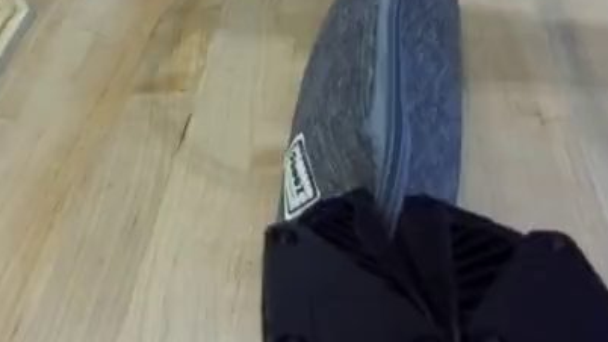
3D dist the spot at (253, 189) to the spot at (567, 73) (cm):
21.2
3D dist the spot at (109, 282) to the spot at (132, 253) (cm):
1.9
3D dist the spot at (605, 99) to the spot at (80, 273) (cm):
31.4
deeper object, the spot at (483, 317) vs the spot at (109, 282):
spot at (109, 282)
